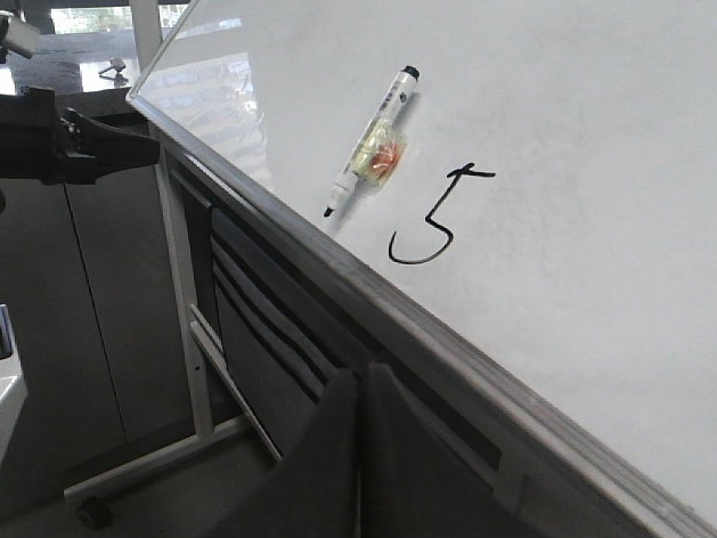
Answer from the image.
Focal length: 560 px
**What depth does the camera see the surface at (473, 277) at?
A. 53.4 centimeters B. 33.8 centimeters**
B.

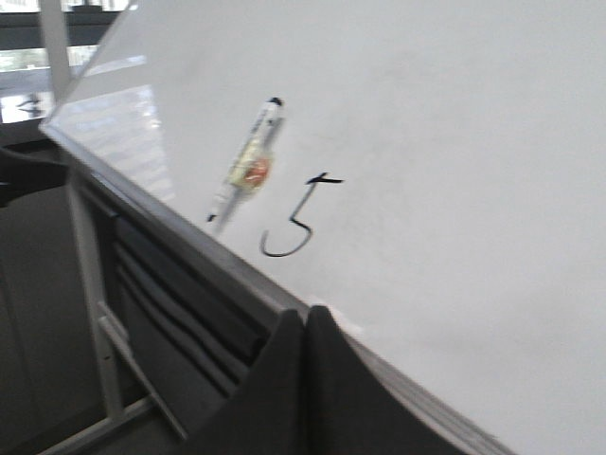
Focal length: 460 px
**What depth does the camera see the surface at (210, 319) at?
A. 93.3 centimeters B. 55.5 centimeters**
B.

